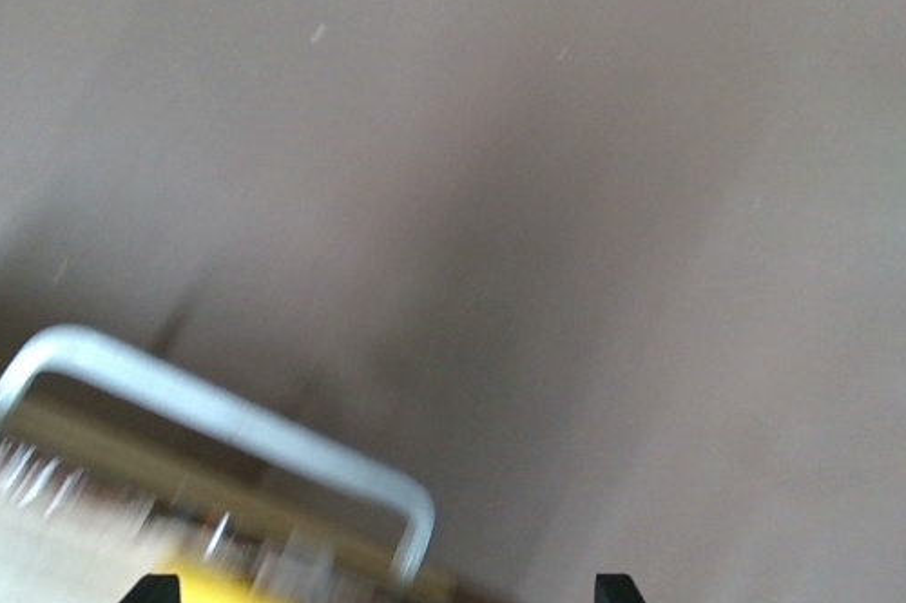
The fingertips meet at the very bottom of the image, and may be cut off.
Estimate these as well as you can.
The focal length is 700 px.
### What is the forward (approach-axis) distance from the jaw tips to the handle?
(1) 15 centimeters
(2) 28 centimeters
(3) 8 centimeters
(1)

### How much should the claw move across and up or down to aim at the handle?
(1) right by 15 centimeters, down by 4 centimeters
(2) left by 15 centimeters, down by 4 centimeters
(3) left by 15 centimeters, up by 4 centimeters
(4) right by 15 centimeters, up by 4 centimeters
(3)

